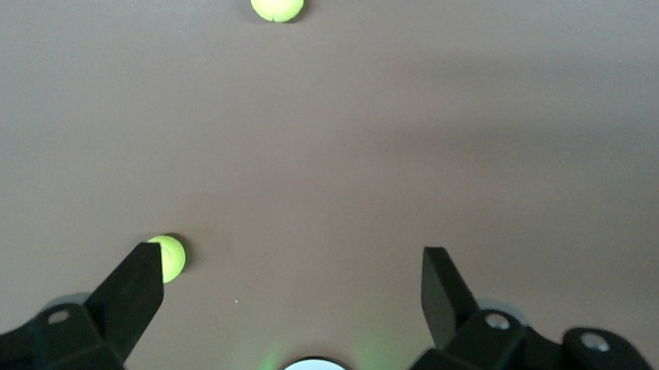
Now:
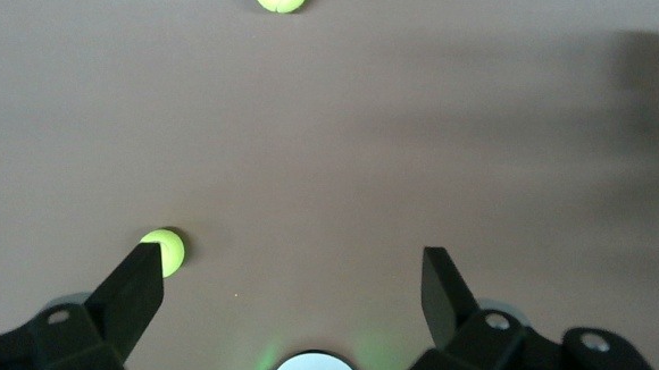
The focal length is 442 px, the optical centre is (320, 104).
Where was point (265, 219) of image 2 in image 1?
[264, 225]
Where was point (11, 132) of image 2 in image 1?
[17, 141]
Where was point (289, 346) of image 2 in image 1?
[290, 352]
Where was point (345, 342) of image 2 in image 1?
[346, 347]
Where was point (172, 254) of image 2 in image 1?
[173, 260]
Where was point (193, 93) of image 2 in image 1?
[194, 101]
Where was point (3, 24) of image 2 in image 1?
[11, 37]
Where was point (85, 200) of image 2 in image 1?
[89, 207]
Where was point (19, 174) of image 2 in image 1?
[25, 182]
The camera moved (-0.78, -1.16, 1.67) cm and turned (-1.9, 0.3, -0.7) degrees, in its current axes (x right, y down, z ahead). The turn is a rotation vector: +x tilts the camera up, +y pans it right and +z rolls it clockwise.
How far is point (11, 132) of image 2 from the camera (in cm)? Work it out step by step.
Match in image 1: (17, 141)
Lens distortion: small
Without the rotation = (17, 141) rotated by (1.9, -0.3, 0.7) degrees = (14, 123)
Parallax in y = 123 - 132 = -9 px, too small to triangulate
Estimated depth ≈ 63.9 cm
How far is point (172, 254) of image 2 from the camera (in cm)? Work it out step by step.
Match in image 1: (173, 260)
Lens distortion: small
Without the rotation = (173, 260) rotated by (1.9, -0.3, 0.7) degrees = (170, 242)
Parallax in y = 242 - 254 = -12 px
Pixels from centre = 242 - 104 = 138 px
Depth = (focal length * move down - pixels from centre * move ahead) / parallax = (442 * (-1.16) - 138 * 1.67) / (-12) = (-512.72 - 230.46) / (-12) = -743.18 / (-12) = 61.9 cm
